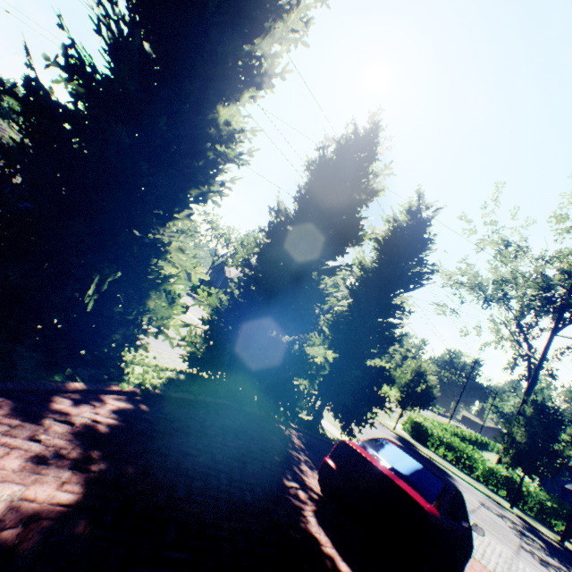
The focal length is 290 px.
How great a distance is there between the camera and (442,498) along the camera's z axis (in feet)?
14.8

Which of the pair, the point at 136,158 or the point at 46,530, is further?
the point at 136,158

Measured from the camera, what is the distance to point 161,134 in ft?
16.9

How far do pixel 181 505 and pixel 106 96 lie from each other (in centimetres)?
597

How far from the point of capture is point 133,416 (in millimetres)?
4234

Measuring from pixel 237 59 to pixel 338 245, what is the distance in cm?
537

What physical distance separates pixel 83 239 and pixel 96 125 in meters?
1.99

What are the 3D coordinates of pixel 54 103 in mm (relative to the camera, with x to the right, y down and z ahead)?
(-3884, -3073, 4809)

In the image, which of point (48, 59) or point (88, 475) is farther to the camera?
point (48, 59)

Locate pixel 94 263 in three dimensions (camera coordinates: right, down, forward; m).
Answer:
(-3.00, -0.36, 4.48)

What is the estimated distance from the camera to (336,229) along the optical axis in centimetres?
848

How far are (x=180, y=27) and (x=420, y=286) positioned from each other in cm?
1221

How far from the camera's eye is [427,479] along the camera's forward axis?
15.6 feet

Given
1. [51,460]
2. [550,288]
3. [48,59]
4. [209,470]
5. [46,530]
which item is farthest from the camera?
[550,288]

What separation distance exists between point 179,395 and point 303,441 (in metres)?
4.84

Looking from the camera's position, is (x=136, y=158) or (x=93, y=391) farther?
(x=136, y=158)

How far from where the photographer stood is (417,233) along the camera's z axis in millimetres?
12906

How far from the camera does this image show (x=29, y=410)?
3.12 metres

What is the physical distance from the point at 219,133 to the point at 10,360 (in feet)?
15.1

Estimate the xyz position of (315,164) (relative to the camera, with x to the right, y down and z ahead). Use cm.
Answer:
(94, -391, 923)

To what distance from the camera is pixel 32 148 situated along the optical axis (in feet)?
15.9

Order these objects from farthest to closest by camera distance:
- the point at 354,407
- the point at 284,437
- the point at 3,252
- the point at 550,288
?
1. the point at 550,288
2. the point at 354,407
3. the point at 284,437
4. the point at 3,252

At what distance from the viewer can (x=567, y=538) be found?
1773 cm
